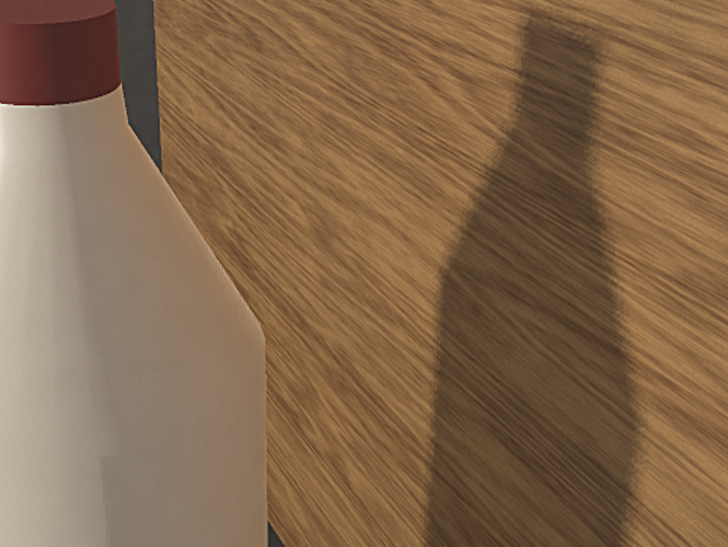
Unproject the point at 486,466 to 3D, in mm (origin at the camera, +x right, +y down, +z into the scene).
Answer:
(39, 61, 360)

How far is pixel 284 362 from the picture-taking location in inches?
20.15

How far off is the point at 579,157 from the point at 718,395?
2.76 inches

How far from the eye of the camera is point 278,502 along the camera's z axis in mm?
555

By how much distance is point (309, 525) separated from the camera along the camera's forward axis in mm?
520

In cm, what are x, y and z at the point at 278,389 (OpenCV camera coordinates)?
(-4.0, 5.3, 52.6)

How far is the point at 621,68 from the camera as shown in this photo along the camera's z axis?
0.27 m

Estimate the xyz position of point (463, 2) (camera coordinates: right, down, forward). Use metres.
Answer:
(0.028, -0.078, 0.324)

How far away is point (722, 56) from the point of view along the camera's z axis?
236 millimetres

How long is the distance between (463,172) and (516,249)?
0.108ft

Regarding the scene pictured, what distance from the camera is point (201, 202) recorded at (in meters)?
0.58

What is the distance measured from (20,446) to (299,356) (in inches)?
10.80

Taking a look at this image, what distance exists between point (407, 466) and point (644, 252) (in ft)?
0.56

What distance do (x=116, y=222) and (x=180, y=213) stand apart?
0.02m

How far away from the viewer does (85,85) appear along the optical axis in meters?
0.22

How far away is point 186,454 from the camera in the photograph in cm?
23.5

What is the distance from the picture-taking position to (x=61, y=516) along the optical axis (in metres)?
0.23
